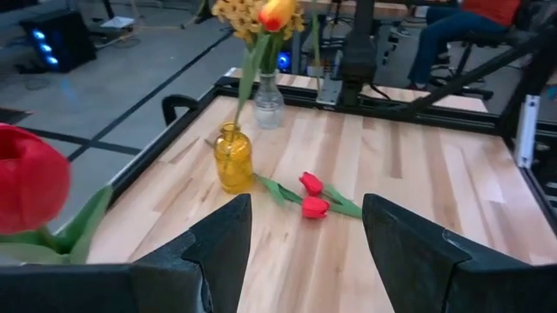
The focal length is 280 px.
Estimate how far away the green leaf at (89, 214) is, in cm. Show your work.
Actual size ~ 4.3 cm
Edges: (60, 245), (112, 190)
Size in pixels = sqrt((112 - 60)**2 + (245 - 190)**2) = 76 px
Distance = focal length * actual size / size in pixels = 280 * 4.3 / 76 = 15.8 cm
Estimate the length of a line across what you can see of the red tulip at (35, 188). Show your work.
Actual size ~ 3.7 cm
Edges: (35, 136), (35, 229)
Size in pixels = 229 - 136 = 93 px
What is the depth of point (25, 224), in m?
0.106
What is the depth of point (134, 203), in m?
0.494
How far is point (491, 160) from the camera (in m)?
0.592
